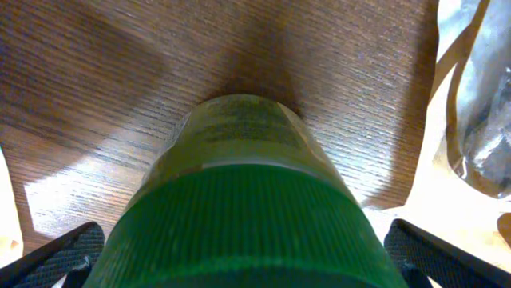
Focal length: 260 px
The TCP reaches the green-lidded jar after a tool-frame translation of 0.1 cm to the left, 3.9 cm up and 3.3 cm back.
